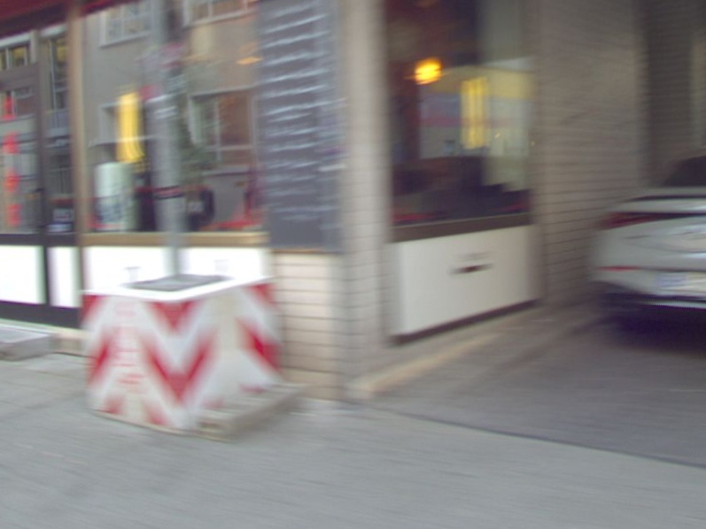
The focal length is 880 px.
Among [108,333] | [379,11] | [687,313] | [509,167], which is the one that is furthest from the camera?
[509,167]

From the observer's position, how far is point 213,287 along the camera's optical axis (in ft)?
16.8

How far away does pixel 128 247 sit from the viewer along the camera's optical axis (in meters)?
6.51

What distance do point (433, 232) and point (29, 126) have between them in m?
4.37

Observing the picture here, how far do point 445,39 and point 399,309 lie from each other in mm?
2534

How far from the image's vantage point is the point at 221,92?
6249mm

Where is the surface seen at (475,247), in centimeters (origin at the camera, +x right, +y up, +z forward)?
(102, 14, 743)

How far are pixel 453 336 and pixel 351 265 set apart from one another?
1.19 metres

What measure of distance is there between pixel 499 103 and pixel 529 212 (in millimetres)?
910

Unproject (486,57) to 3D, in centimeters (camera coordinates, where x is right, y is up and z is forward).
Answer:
(109, 163, 712)

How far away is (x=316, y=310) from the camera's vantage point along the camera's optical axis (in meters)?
5.38

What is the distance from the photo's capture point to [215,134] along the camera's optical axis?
6242 mm

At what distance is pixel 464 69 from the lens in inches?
271

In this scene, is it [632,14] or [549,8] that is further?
[632,14]

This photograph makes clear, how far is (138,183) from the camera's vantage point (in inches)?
272

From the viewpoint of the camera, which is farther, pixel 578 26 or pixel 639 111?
pixel 639 111

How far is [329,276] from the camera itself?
5.28 metres

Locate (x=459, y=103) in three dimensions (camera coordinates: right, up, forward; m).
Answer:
(0.84, 1.23, 6.92)

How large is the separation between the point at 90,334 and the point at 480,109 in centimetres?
354

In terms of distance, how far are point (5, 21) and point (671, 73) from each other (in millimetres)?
7324

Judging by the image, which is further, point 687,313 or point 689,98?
point 689,98

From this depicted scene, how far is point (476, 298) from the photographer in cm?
623

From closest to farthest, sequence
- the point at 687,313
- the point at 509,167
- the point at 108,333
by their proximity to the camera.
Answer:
the point at 687,313
the point at 108,333
the point at 509,167
